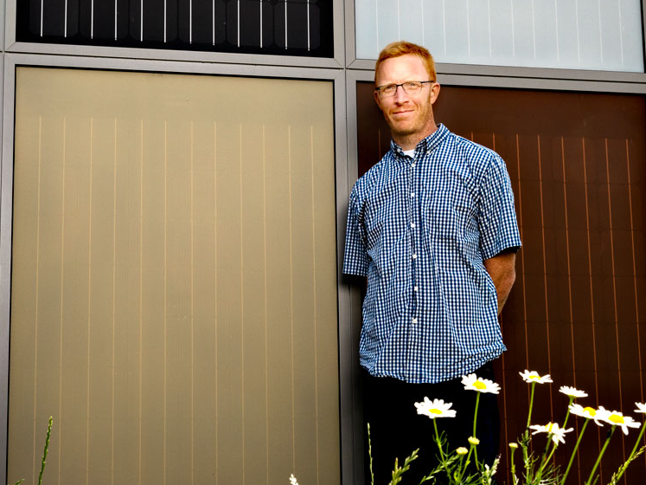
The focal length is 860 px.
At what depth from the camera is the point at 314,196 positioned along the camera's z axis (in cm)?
313

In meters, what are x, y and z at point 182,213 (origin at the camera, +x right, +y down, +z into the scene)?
(-0.50, -0.10, 3.02)

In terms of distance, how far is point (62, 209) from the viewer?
2.92 m

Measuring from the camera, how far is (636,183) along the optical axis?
343cm

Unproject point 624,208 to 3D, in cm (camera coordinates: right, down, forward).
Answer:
(113, -12, 339)

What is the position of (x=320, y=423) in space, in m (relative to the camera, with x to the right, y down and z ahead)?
(-0.01, 0.63, 2.97)

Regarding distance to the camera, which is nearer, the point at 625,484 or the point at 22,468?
the point at 22,468

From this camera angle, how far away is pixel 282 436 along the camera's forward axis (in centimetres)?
293

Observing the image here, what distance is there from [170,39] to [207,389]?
4.21 feet

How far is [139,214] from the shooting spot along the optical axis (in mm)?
2984

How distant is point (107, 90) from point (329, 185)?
0.86m

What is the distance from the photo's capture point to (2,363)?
108 inches

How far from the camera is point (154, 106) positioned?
3.08m

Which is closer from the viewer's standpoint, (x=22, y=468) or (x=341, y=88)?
(x=22, y=468)

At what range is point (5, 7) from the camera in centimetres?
299

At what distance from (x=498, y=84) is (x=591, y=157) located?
0.46 metres

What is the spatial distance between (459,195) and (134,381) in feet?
4.06

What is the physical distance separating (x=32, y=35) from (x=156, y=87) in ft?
1.56

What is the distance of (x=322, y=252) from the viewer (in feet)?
10.1

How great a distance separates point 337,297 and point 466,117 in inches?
33.8
